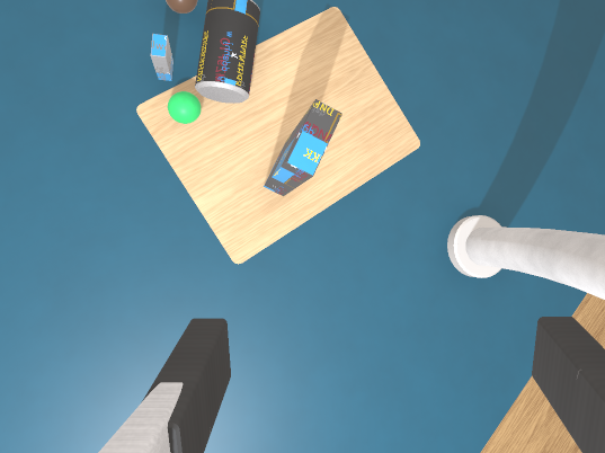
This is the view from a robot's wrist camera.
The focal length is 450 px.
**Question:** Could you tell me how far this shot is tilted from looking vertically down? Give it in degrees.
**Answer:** 11

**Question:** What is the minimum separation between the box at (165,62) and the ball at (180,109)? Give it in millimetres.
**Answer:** 24

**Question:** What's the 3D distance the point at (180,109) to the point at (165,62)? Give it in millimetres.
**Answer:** 56

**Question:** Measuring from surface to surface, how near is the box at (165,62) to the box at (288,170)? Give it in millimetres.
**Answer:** 164

